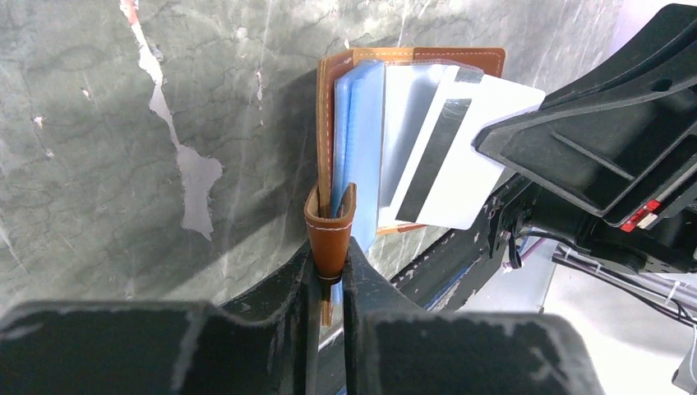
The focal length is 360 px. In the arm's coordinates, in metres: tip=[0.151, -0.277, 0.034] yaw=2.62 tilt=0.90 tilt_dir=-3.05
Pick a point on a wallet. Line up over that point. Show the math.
Wallet: pixel (327, 228)
Where the gripper would land: (288, 217)
Offset right in the picture ≈ -0.027 m (measured parallel to the ground, though from here the point appears right of the landing spot)
Offset up in the picture ≈ 0.026 m (measured parallel to the ground, though from here the point appears below the landing spot)
Picture right, in the arm's axes = (cos(yaw), sin(yaw)) = (cos(2.62), sin(2.62)) = (-0.867, 0.498)
Picture up, in the arm's axes = (-sin(yaw), cos(yaw)) = (-0.498, -0.867)
Move = offset right · picture right + offset up · picture up = -0.027 · (-0.867, 0.498) + 0.026 · (-0.498, -0.867) = (0.010, -0.036) m
New position = tip + move = (0.151, -0.277) + (0.010, -0.036) = (0.161, -0.313) m
Length of the move = √(0.010² + (-0.036)²) = 0.037 m
Lined up already (within 0.02 m)? 0.037 ≥ 0.02, so no
